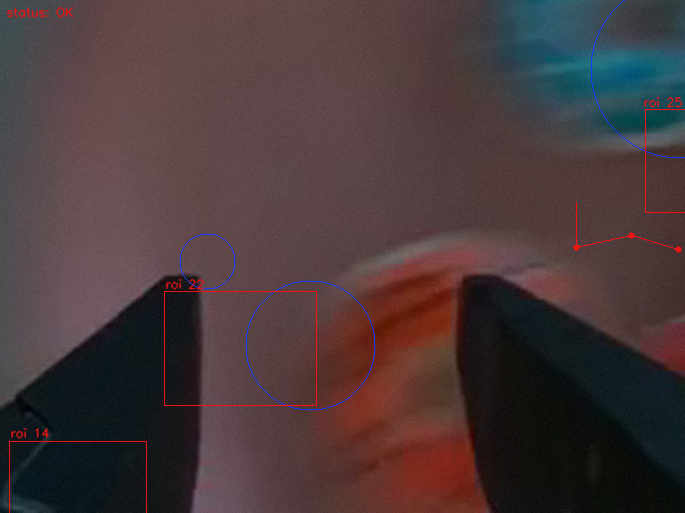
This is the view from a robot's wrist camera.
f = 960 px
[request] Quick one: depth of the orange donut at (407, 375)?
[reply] 163mm
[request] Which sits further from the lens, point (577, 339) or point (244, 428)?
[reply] Point (244, 428)
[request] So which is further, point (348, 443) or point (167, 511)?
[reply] Point (348, 443)
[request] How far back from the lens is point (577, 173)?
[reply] 176mm
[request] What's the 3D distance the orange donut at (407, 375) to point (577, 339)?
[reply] 74mm
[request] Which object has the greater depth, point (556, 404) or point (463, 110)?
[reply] Point (463, 110)
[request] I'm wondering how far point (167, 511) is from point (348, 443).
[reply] 83mm
